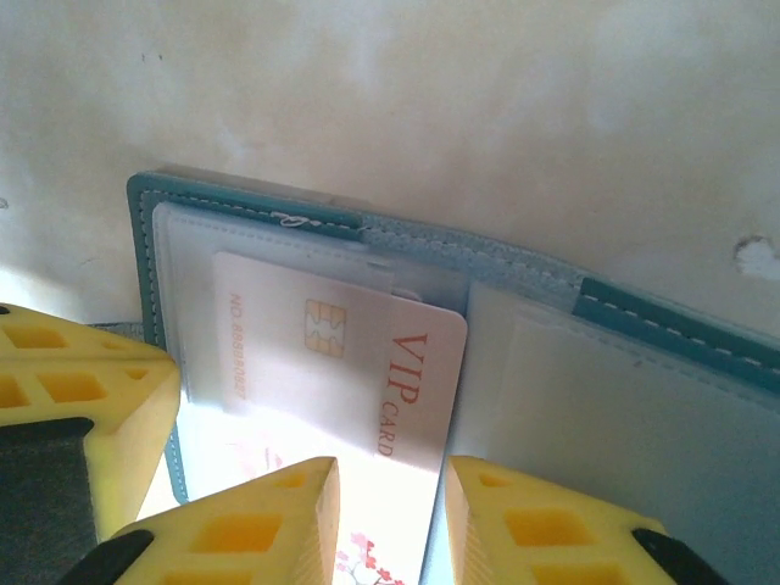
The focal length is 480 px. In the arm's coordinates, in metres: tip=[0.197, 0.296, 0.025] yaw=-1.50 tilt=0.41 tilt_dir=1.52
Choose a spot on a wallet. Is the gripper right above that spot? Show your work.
Wallet: pixel (618, 395)
Going straight down, the gripper lands at: (405, 458)
Gap right in the picture ≈ 0.037 m
Gap up in the picture ≈ 0.022 m
Picture right, in the arm's axes = (cos(yaw), sin(yaw)) = (cos(-1.50), sin(-1.50)) = (0.071, -0.997)
Picture up, in the arm's axes = (-sin(yaw), cos(yaw)) = (0.997, 0.071)
Move = gap right * picture right + gap up * picture up = 0.037 * (0.071, -0.997) + 0.022 * (0.997, 0.071) = (0.025, -0.035) m
New position = tip + move = (0.197, 0.296) + (0.025, -0.035) = (0.222, 0.261) m
Distance to move = sqrt(0.025^2 + (-0.035)^2) = 0.043 m
Lined up (within 0.02 m)? 0.043 >= 0.02, so no
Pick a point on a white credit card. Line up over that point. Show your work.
White credit card: pixel (343, 371)
Going straight down, the gripper lands at: (405, 458)
Gap right in the picture ≈ -0.014 m
Gap up in the picture ≈ 0.017 m
Picture right, in the arm's axes = (cos(yaw), sin(yaw)) = (cos(-1.50), sin(-1.50)) = (0.071, -0.997)
Picture up, in the arm's axes = (-sin(yaw), cos(yaw)) = (0.997, 0.071)
Move = gap right * picture right + gap up * picture up = -0.014 * (0.071, -0.997) + 0.017 * (0.997, 0.071) = (0.016, 0.015) m
New position = tip + move = (0.197, 0.296) + (0.016, 0.015) = (0.213, 0.311) m
Distance to move = sqrt(0.016^2 + 0.015^2) = 0.022 m
Already lined up (within 0.02 m)? 0.022 >= 0.02, so no
